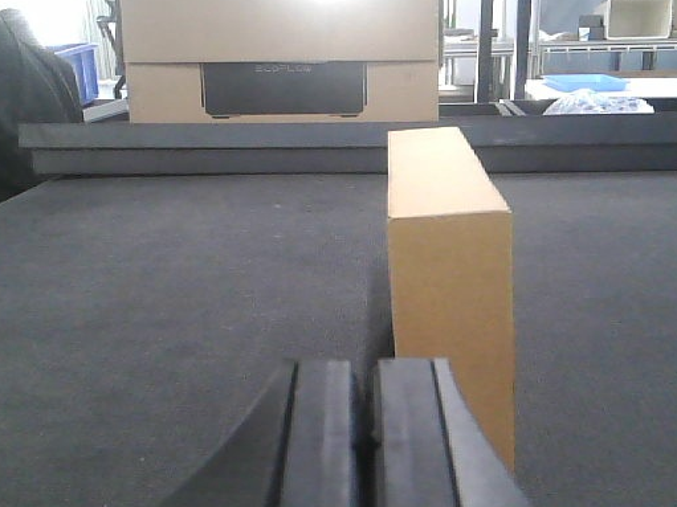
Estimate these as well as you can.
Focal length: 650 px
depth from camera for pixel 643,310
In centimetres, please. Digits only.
52.4
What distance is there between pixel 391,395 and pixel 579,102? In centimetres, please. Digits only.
174.7
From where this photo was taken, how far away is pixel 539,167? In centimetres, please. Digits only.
95.8
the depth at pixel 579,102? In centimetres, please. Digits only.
167.9
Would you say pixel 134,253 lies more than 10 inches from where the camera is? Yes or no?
Yes
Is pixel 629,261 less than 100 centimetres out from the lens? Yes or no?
Yes
